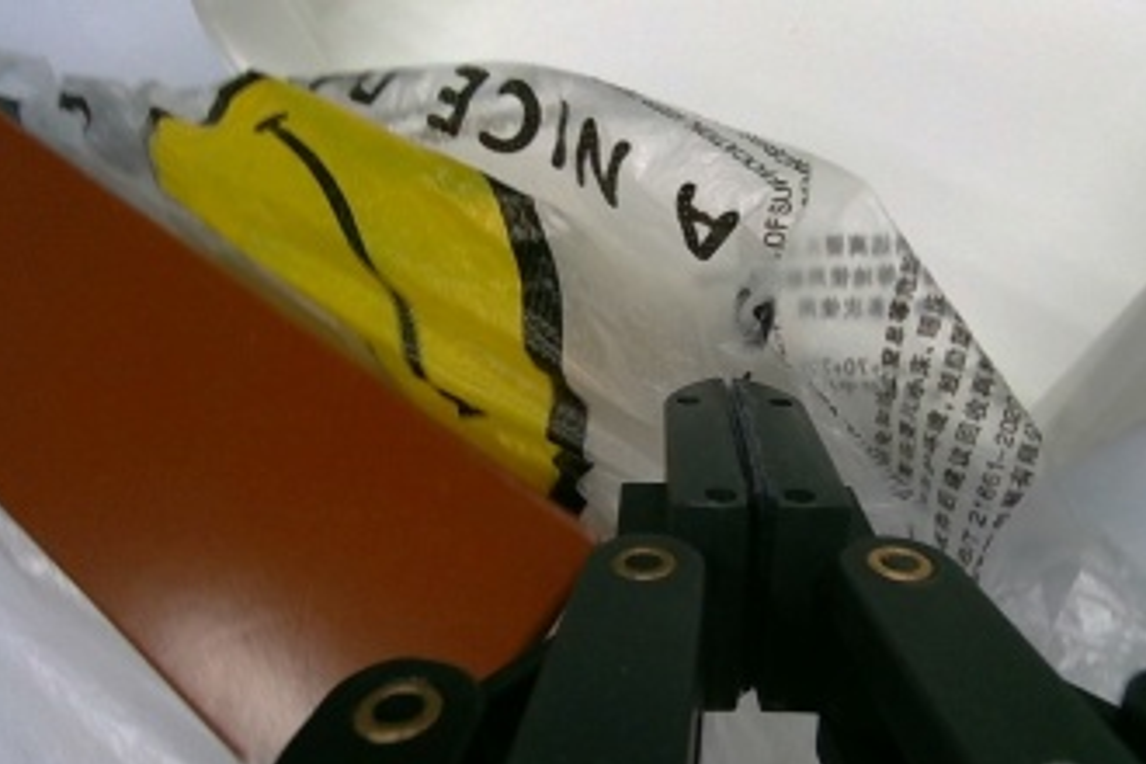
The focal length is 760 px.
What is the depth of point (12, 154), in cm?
14.9
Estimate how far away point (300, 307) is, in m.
0.137
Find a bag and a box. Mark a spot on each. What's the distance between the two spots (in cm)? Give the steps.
Bag: pixel (623, 192), depth ≈ 12.7 cm
Box: pixel (189, 432), depth ≈ 11.9 cm
Gap in the image plane ≈ 7.9 cm
Depth gap = 12.7 - 11.9 = 0.8 cm
Total distance = √(gap in the image plane² + depth gap²) = √(7.9² + 0.8²) = 7.9 cm
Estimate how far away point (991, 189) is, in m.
0.189
